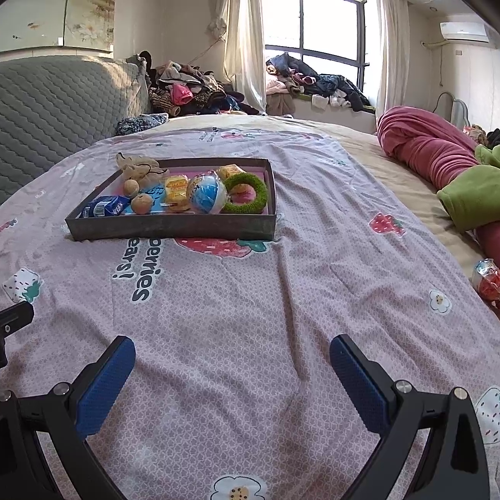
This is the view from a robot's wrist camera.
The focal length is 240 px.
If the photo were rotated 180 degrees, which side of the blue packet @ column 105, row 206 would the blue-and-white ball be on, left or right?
left
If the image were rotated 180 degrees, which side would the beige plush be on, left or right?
right
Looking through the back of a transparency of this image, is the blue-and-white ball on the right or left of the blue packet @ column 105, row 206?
left
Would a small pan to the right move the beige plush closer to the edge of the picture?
yes
